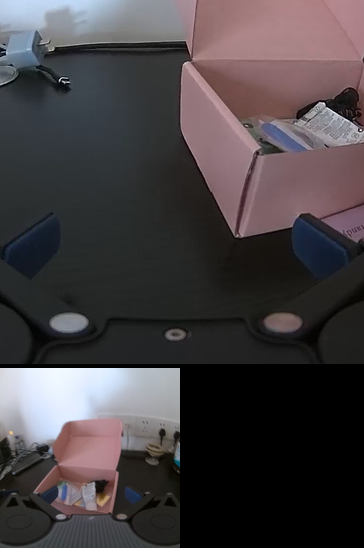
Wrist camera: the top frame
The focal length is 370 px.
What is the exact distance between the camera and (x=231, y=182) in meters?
0.195

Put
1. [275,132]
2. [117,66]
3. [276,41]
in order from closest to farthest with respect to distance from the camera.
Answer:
[275,132]
[276,41]
[117,66]

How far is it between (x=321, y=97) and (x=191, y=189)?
15.3cm

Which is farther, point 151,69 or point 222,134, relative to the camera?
point 151,69

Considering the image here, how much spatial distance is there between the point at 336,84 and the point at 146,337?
29.5 centimetres

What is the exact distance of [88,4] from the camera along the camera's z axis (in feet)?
1.387

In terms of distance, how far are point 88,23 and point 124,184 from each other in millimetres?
307

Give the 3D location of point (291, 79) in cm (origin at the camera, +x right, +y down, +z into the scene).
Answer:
(8.9, -8.1, 27.9)

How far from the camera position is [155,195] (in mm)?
223

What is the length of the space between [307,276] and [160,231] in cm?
8.3

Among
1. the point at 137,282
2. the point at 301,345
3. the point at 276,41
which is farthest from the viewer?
the point at 276,41

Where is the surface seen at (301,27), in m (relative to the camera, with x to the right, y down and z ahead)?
(0.107, -0.134, 0.291)

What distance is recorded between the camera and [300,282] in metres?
0.177

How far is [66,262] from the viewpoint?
17.6cm

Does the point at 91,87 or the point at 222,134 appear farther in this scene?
the point at 91,87

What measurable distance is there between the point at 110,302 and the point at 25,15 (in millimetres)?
400

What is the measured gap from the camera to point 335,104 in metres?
0.280

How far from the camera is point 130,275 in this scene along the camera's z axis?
0.174 meters

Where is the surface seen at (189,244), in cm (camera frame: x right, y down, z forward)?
(0.4, 3.4, 19.4)

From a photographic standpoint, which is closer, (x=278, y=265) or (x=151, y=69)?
(x=278, y=265)

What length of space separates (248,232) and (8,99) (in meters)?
0.246

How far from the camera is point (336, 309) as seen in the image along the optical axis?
6.8cm

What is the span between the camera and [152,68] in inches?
15.27
